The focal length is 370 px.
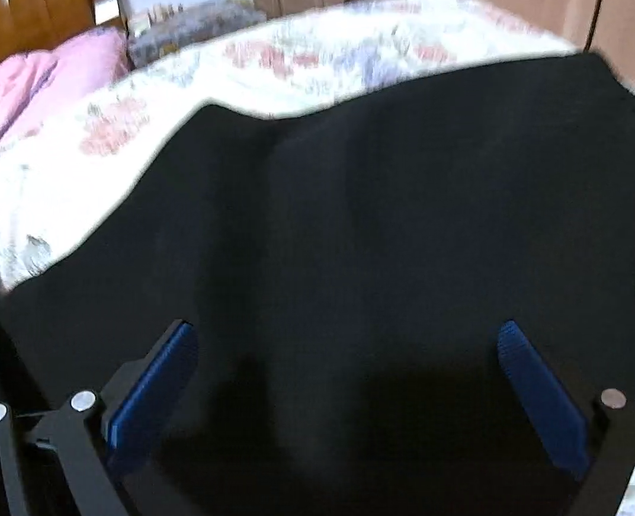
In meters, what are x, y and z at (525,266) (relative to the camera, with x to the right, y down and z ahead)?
(0.101, 0.006, 0.158)

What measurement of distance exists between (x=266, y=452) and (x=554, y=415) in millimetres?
105

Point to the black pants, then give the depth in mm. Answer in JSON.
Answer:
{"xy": [410, 217], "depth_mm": 183}

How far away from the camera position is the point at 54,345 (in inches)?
6.21

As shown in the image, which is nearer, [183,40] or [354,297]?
[354,297]

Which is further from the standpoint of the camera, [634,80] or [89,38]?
[89,38]

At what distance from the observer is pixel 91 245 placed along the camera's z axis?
0.187 meters

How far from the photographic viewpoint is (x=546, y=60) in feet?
0.784

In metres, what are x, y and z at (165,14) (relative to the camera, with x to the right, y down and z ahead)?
(-0.712, -1.056, 1.263)

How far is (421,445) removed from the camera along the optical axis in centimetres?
12.4

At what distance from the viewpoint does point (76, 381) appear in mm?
149

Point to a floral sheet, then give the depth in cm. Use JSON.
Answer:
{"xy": [351, 57], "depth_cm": 32.4}

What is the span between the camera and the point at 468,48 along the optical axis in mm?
327

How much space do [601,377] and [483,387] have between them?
5.9 centimetres

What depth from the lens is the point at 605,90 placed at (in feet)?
0.682

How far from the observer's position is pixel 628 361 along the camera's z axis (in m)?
0.120

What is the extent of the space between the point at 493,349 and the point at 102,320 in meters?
0.190

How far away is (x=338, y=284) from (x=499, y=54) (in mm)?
333
